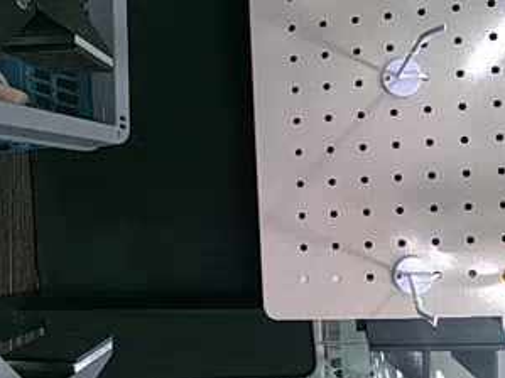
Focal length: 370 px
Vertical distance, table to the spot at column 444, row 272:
0.039m
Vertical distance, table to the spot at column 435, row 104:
0.035m
